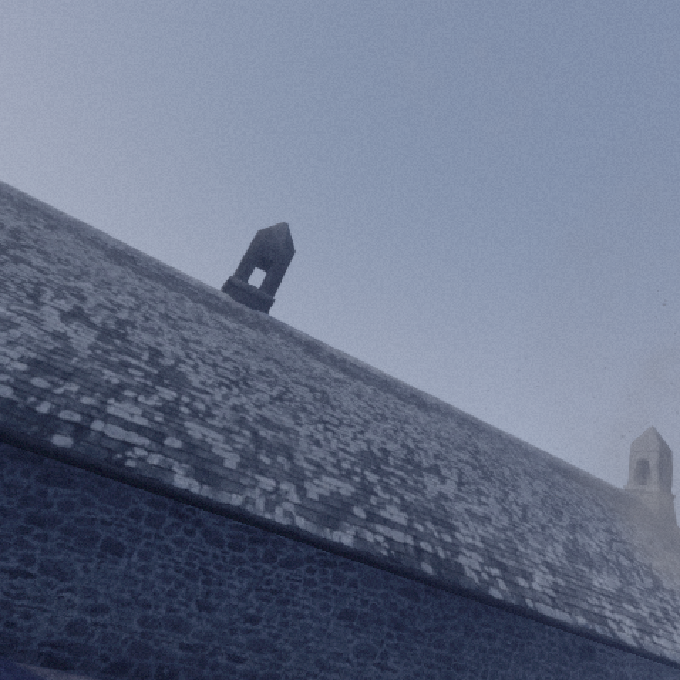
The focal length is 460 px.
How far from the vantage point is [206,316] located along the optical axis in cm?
1531

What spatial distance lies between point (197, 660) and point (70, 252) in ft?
36.3

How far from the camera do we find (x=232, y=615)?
9122mm

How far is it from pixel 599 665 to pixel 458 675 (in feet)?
14.9

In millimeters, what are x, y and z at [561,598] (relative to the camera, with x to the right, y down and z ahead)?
(6043, 6956, 12487)

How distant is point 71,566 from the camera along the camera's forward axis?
330 inches

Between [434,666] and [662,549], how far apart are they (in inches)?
573

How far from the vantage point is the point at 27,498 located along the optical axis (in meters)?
8.33

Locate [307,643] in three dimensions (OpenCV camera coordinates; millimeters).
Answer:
(-554, 5846, 9514)

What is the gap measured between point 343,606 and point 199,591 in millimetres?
2911

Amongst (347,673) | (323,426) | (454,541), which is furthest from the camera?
(323,426)

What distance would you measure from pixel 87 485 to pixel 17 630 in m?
2.13

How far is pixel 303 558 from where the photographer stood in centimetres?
979

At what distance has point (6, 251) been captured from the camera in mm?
12284

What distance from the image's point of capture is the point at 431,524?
1215 centimetres

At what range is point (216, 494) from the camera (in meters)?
9.37

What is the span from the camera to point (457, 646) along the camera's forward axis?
10.7 metres

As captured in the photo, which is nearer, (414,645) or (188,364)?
(414,645)

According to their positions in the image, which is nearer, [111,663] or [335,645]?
[111,663]

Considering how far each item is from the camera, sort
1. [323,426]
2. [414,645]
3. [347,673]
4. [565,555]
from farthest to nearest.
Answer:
[565,555]
[323,426]
[414,645]
[347,673]

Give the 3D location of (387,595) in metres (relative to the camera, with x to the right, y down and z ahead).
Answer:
(1.09, 5.46, 10.30)

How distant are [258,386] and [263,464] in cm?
311
